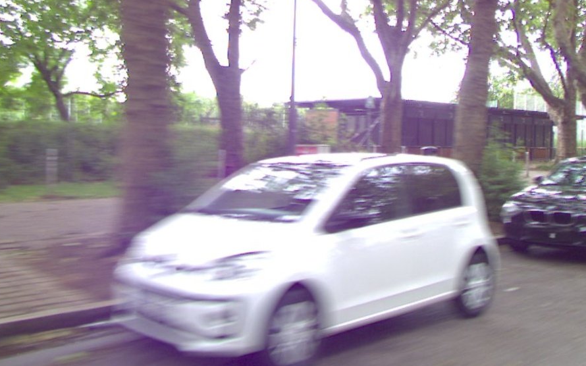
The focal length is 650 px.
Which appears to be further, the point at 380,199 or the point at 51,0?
the point at 51,0

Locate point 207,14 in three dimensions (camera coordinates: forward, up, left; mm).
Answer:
(19832, 5009, 2655)

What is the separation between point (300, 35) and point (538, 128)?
103ft

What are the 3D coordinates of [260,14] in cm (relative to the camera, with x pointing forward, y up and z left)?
(2963, 749, 151)

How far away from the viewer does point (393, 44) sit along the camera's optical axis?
22523 millimetres

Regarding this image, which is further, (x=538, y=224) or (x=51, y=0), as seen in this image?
(x=51, y=0)

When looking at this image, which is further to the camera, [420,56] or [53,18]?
[420,56]

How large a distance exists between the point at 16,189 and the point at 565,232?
33.7 feet

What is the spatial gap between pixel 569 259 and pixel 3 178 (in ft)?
37.9

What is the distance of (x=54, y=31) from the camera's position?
21.1 m

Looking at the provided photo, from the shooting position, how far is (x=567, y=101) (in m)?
32.7

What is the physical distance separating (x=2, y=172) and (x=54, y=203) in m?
3.51

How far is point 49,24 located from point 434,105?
22.6 meters

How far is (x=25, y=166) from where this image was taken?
16.0 meters

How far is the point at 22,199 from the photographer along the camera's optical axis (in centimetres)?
1218

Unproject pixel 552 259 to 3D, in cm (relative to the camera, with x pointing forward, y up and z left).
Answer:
(941, -99, -352)

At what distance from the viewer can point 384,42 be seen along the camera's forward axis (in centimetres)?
2296

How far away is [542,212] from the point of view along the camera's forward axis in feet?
31.5

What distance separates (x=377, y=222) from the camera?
5177mm

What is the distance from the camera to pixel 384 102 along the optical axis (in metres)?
22.9

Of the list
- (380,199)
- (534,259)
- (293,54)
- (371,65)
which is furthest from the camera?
(371,65)

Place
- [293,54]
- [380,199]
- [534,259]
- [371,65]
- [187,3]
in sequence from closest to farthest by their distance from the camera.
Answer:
[380,199] → [534,259] → [187,3] → [293,54] → [371,65]

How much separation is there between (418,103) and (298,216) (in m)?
30.9
